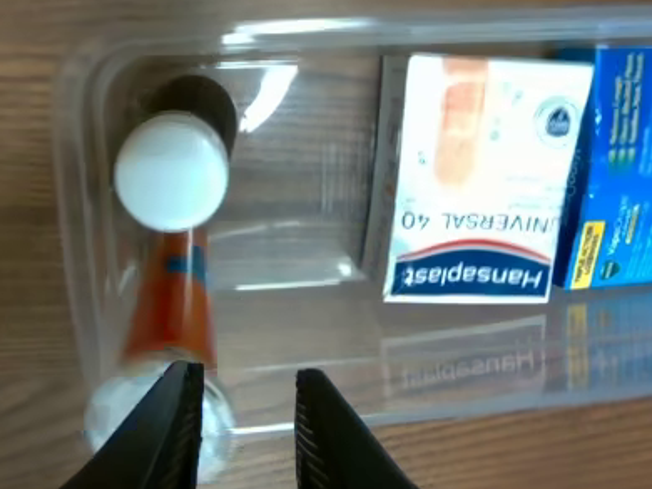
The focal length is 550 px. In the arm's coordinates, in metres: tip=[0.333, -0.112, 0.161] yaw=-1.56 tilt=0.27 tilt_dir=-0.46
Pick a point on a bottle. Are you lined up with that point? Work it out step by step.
Bottle: pixel (169, 288)
Going straight down, the gripper lands at: (199, 192)
Error right in the image ≈ -0.013 m
Error up in the image ≈ -0.018 m
Image right, in the arm's axes = (cos(yaw), sin(yaw)) = (cos(-1.56), sin(-1.56)) = (0.011, -1.000)
Image up, in the arm's axes = (-sin(yaw), cos(yaw)) = (1.000, 0.011)
Move = error right × image right + error up × image up = -0.013 × (0.011, -1.000) + (-0.018) × (1.000, 0.011) = (-0.018, 0.013) m
New position = tip + move = (0.333, -0.112) + (-0.018, 0.013) = (0.315, -0.099) m
Length of the move = √((-0.018)² + 0.013²) = 0.022 m
Lined up (within 0.02 m)? 0.022 ≥ 0.02, so no
